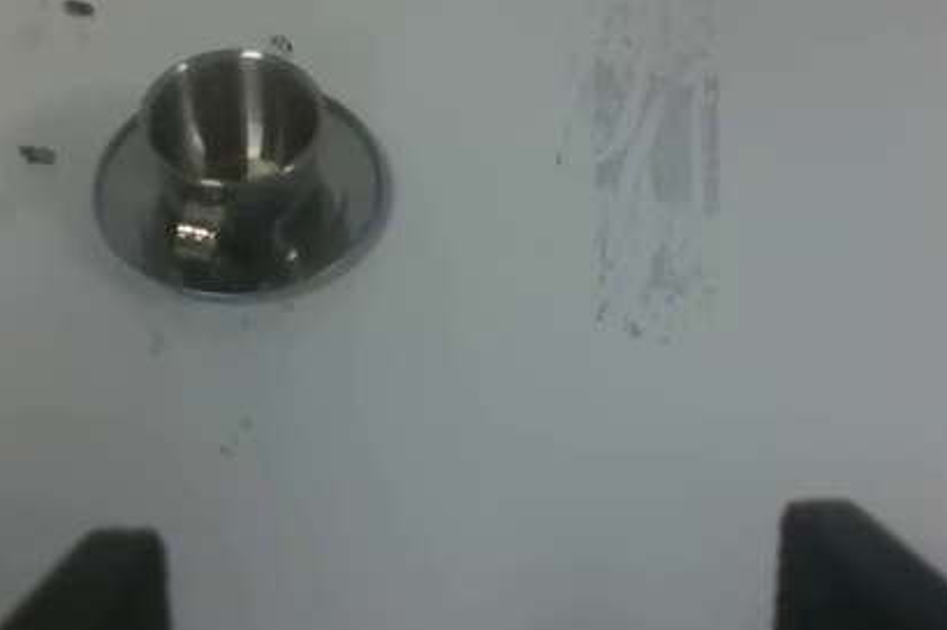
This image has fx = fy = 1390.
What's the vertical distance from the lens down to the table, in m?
About 0.356 meters.
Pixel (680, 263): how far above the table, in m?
About 0.000 meters.
